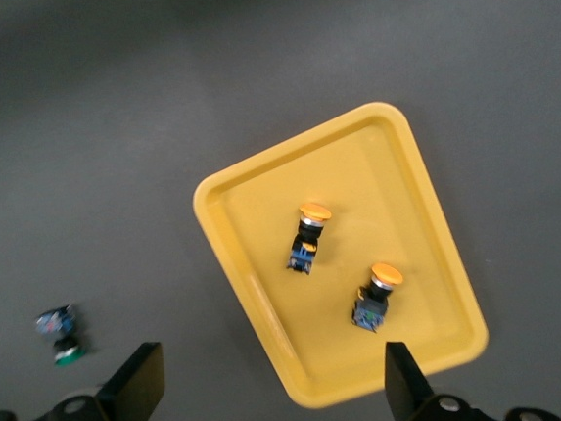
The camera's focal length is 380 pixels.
Measured from the camera, point <459, 166> is 43.6 cm away.
Between point <439, 35> and point <307, 326>, the one more in the foreground is point <439, 35>.
The picture puts point <107, 338> at a depth of 55.8 cm.
The range from the camera to point <398, 369> is 12.5 cm.
The camera is separated from point <231, 182> by 46.0 cm.
In the real scene, point <398, 369> and point <231, 182> are separated by 36.1 cm, point to point.
A straight line from point <208, 129> to point <307, 326> would be 28.7 cm long.
